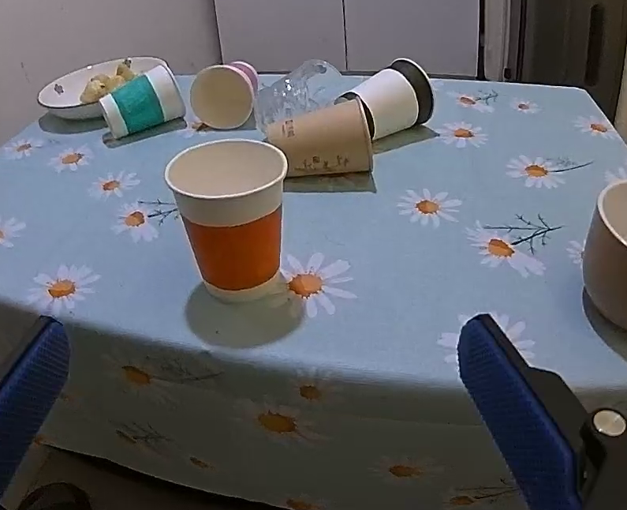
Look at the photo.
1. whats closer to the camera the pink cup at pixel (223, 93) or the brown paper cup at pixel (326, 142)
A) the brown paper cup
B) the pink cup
A
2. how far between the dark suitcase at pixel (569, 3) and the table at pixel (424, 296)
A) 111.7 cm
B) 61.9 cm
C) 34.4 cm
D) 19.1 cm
A
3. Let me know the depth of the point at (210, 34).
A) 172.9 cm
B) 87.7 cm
A
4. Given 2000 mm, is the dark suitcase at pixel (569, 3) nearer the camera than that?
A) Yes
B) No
A
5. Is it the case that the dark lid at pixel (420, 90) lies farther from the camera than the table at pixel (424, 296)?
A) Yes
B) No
A
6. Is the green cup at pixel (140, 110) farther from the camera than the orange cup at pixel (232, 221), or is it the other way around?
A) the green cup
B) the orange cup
A
